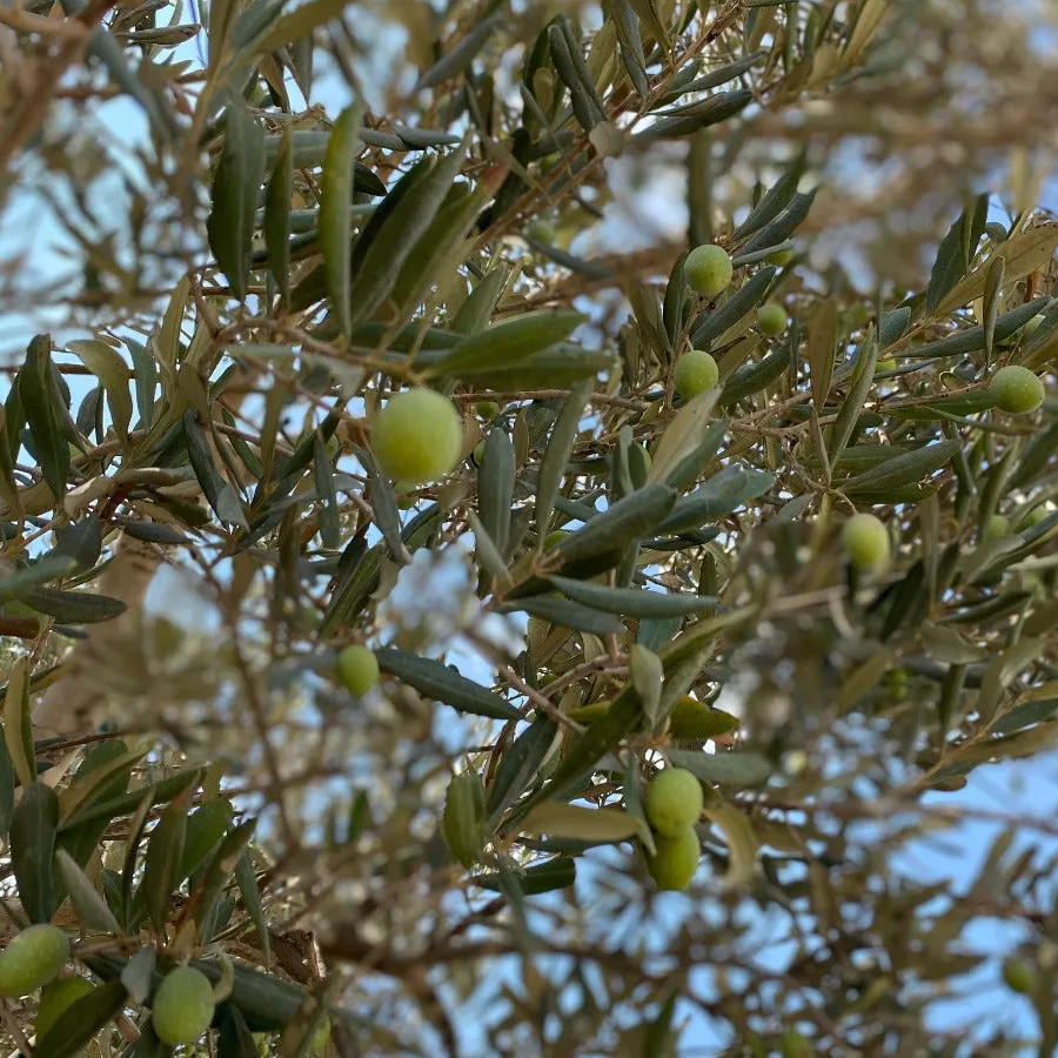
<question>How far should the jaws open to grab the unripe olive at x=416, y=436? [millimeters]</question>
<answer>20 mm</answer>
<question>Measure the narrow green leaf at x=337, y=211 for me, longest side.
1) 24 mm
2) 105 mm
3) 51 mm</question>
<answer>3) 51 mm</answer>
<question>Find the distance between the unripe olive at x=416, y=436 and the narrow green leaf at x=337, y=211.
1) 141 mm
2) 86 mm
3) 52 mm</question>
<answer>3) 52 mm</answer>
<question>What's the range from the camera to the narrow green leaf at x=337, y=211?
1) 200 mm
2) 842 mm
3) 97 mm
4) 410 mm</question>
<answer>4) 410 mm</answer>
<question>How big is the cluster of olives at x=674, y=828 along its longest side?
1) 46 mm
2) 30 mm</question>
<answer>2) 30 mm</answer>
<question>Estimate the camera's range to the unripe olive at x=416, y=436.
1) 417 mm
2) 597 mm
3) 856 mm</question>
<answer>1) 417 mm</answer>
